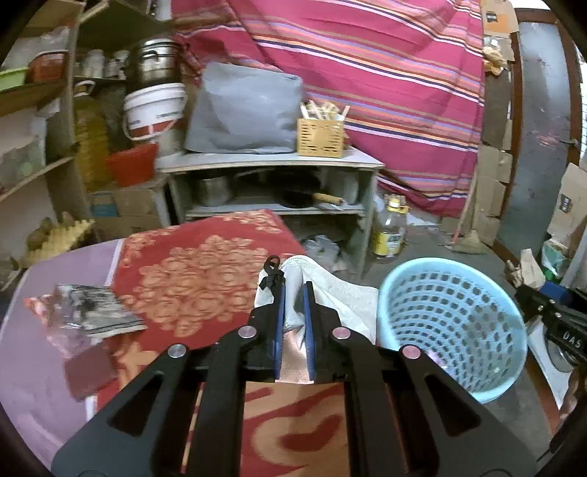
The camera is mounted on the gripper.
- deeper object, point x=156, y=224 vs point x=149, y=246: point x=156, y=224
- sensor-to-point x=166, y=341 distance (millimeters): 211
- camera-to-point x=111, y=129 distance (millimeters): 718
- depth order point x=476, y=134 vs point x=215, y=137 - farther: point x=476, y=134
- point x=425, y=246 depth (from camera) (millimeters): 1264
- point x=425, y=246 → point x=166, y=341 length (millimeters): 1442
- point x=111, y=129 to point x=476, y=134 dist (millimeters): 2077
